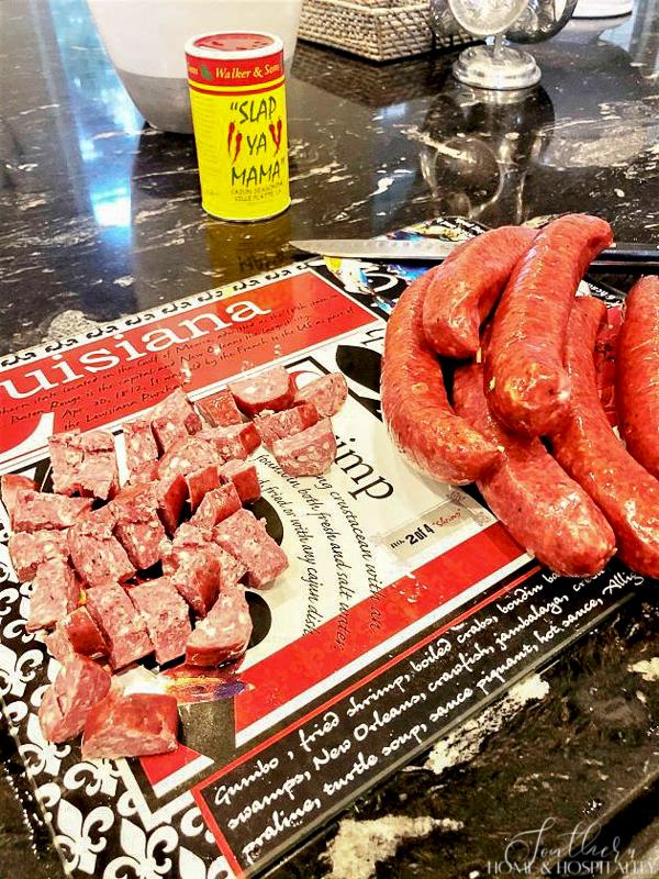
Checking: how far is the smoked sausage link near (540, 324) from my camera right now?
549mm

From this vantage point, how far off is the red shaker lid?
737mm

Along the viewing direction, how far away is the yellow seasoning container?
747mm

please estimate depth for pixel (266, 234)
831mm

